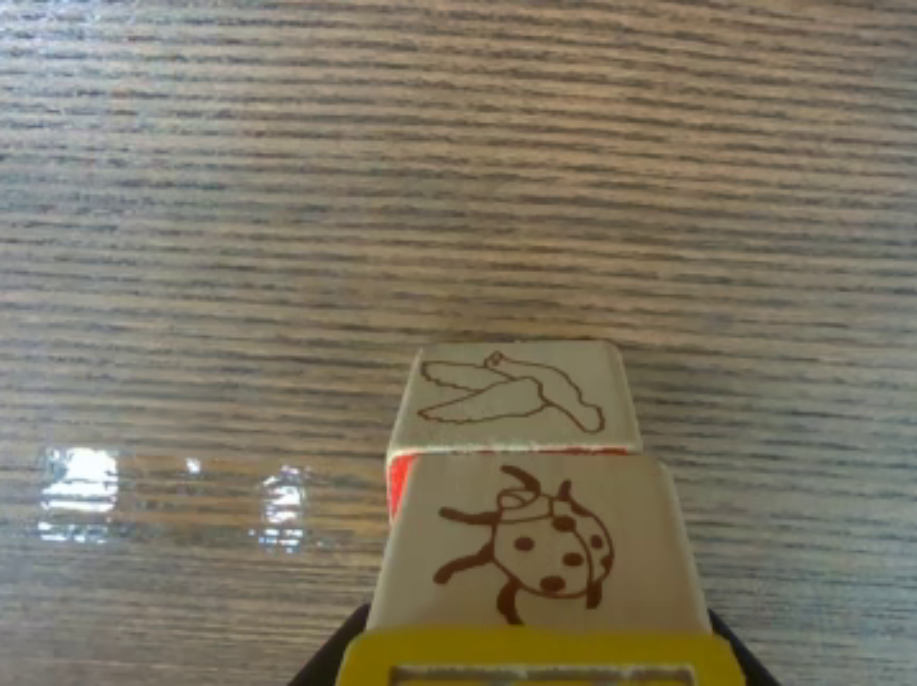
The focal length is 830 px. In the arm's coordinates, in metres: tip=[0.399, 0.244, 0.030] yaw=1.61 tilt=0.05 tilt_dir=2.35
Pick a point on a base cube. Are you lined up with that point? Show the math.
Base cube: at (505, 395)
Where the gripper would land: (530, 464)
Error right in the picture ≈ -0.004 m
Error up in the picture ≈ 0.021 m
Picture right, in the arm's axes = (cos(yaw), sin(yaw)) = (cos(1.61), sin(1.61)) = (-0.039, 0.999)
Picture up, in the arm's axes = (-sin(yaw), cos(yaw)) = (-0.999, -0.039)
Move = error right × picture right + error up × picture up = -0.004 × (-0.039, 0.999) + 0.021 × (-0.999, -0.039) = (-0.021, -0.005) m
New position = tip + move = (0.399, 0.244) + (-0.021, -0.005) = (0.378, 0.239) m
Distance to move = √((-0.021)² + (-0.005)²) = 0.022 m
Lined up (within 0.02 m)? 0.022 ≥ 0.02, so no
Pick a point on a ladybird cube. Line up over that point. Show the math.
Ladybird cube: at (544, 554)
Where the gripper would land: (530, 464)
Error right in the picture ≈ 0.000 m
Error up in the picture ≈ 0.020 m, ignoring height (the point only appears below the landing spot because of the viewpoint)
Picture right, in the arm's axes = (cos(yaw), sin(yaw)) = (cos(1.61), sin(1.61)) = (-0.039, 0.999)
Picture up, in the arm's axes = (-sin(yaw), cos(yaw)) = (-0.999, -0.039)
Move = error right × picture right + error up × picture up = 0.000 × (-0.039, 0.999) + 0.020 × (-0.999, -0.039) = (-0.020, -0.001) m
New position = tip + move = (0.399, 0.244) + (-0.020, -0.001) = (0.379, 0.243) m
Distance to move = √((-0.020)² + (-0.001)²) = 0.02002 m
Lined up before the move (within 0.02 m)? 0.02002 ≥ 0.02, so no
